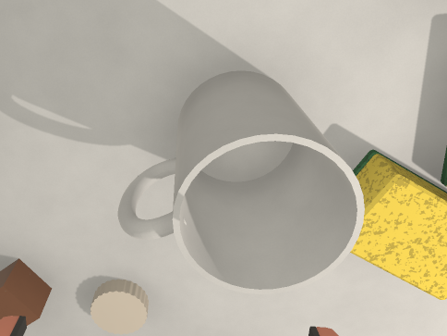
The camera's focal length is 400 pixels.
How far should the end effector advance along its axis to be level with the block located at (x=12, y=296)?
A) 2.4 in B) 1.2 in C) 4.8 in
C
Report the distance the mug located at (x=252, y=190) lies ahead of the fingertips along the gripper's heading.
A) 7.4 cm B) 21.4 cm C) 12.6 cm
C
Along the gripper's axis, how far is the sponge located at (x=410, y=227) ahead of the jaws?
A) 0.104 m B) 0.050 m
A
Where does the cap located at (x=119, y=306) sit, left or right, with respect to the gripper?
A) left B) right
A
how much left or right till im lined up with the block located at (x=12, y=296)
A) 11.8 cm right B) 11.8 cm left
B
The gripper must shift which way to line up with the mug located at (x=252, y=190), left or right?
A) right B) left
A
